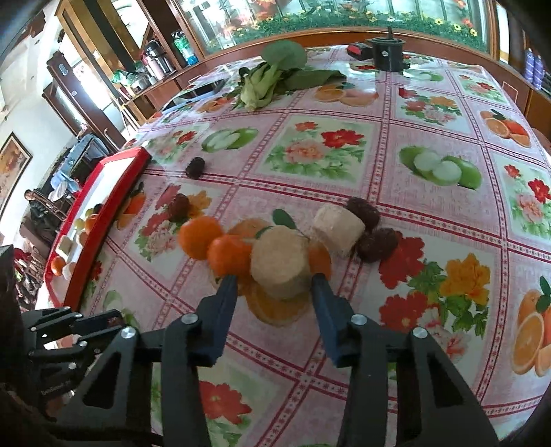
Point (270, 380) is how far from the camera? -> Somewhere near 10.4 centimeters.
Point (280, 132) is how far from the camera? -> Somewhere near 21.9 centimeters.
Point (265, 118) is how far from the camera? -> Somewhere near 24.7 centimeters.
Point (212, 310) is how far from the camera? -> Somewhere near 8.4 centimeters.
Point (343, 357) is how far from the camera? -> Somewhere near 6.4 centimeters.
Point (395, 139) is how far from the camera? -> Somewhere near 16.8 centimeters.
